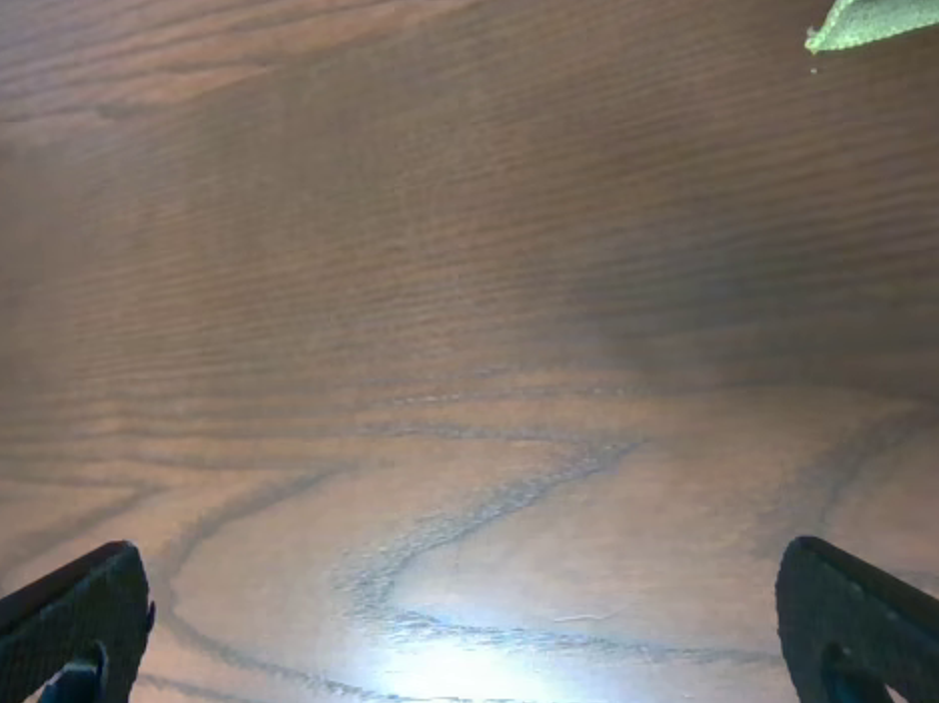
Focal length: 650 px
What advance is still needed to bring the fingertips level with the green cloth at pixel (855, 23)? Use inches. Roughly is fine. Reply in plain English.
Approx. 6 inches.

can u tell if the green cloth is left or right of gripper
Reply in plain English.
Right, as far as I can tell.

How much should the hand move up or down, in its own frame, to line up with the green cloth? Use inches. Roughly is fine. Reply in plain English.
Jog 3 inches up.

